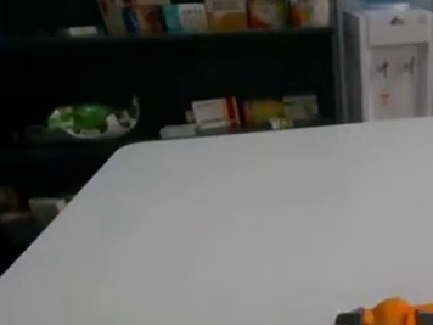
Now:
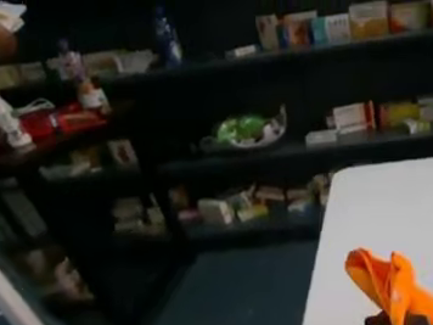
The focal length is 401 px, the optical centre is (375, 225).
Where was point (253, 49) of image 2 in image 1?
[94, 30]
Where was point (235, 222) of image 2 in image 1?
hidden
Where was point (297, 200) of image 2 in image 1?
hidden
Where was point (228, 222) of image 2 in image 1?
hidden
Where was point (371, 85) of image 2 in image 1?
[233, 81]
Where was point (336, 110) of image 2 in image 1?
[195, 104]
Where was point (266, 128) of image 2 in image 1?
[110, 118]
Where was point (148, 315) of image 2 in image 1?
out of view
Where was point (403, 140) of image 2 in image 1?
hidden
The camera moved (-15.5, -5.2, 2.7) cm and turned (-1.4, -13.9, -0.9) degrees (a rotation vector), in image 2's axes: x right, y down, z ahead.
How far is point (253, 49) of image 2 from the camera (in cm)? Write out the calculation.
Same point in image 1: (94, 30)
Lens distortion: too large to triangulate
Estimated depth ≈ 162.2 cm
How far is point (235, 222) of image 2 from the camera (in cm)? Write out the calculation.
Same point in image 1: hidden, so can't triangulate
Estimated depth ≈ 195.1 cm
